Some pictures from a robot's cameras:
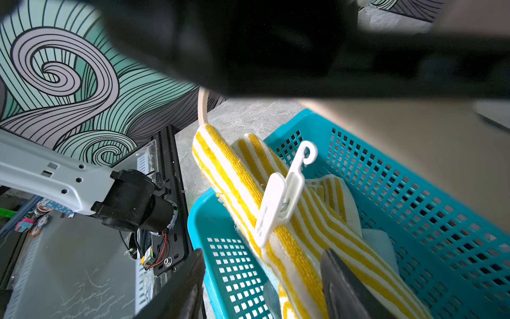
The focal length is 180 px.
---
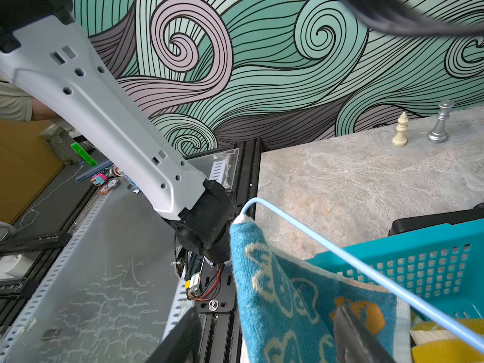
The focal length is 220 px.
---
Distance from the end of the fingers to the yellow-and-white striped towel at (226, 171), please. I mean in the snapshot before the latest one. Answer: 7.6 centimetres
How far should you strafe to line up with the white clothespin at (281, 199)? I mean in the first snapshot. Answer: 1.2 centimetres right
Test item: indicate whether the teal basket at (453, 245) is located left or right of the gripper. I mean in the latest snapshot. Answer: right
